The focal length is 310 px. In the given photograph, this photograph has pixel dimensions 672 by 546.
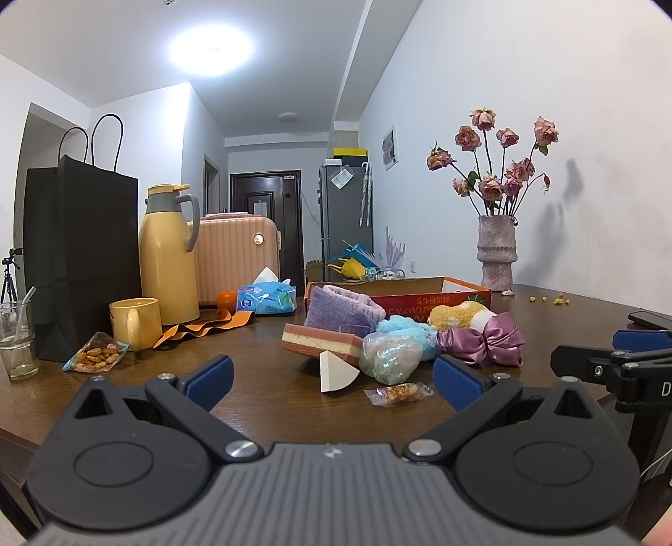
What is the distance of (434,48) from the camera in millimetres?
1469

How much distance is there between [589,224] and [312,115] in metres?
4.037

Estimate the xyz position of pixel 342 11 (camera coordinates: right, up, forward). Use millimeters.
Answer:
(59, 2077, 1760)

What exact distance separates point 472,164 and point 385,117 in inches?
64.28

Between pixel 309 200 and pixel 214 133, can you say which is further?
pixel 309 200

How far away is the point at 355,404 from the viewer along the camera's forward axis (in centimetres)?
29.5

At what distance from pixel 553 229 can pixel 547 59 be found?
61.3cm

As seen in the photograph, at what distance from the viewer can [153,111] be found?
2576mm

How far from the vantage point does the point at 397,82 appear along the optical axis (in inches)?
86.89

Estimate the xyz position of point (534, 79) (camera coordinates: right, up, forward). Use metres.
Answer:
(0.716, 0.721, 0.777)

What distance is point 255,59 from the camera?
7.928 feet

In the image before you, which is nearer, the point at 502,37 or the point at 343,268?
the point at 502,37

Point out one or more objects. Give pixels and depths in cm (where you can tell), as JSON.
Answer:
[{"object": "snack packet", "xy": [397, 393], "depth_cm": 28.9}, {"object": "wrapped pale ball", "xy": [391, 357], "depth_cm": 31.9}, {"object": "blue plush", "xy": [405, 332]}, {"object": "purple towel", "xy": [340, 311], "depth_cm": 41.7}, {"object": "layered pink sponge", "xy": [321, 340], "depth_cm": 35.5}, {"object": "yellow plush", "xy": [458, 315], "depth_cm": 46.1}]

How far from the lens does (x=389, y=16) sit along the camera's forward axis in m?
1.661

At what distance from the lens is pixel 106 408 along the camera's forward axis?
0.238 ft

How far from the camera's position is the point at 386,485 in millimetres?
48

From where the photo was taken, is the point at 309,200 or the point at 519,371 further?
the point at 309,200

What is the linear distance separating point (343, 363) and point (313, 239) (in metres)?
4.859
